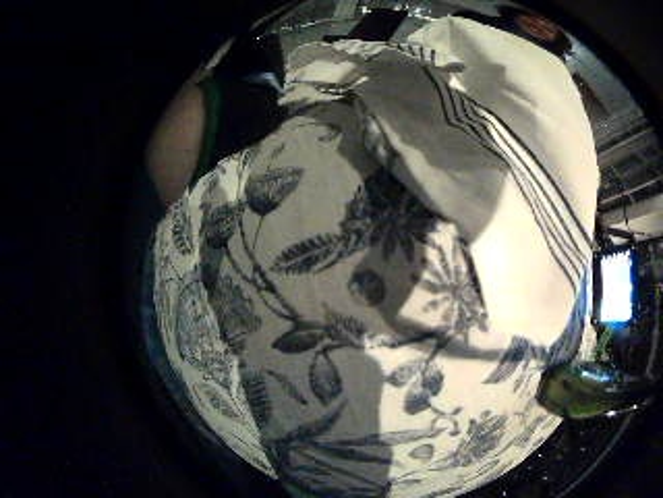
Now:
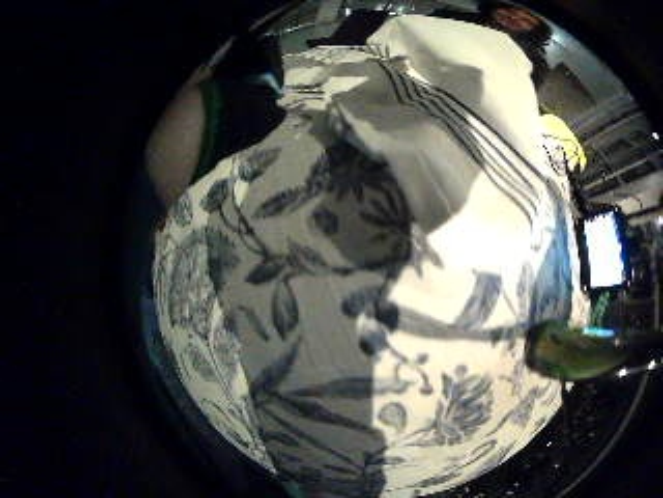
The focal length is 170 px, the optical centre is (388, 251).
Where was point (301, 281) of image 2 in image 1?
[344, 353]
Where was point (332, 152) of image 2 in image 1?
[372, 186]
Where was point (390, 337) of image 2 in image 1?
[433, 398]
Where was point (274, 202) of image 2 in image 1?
[300, 251]
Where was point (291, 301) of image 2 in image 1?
[332, 372]
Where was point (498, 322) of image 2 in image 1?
[522, 371]
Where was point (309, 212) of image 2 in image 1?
[349, 273]
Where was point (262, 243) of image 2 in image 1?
[289, 306]
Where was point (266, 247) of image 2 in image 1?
[295, 312]
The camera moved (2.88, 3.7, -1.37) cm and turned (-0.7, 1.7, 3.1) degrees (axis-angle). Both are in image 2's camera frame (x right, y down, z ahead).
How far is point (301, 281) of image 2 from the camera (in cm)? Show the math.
Match in image 1: (344, 353)
Lens distortion: too large to triangulate
Depth ≈ 9.2 cm
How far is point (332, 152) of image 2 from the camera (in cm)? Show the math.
Match in image 1: (372, 186)
Lens distortion: too large to triangulate
Depth ≈ 11.3 cm
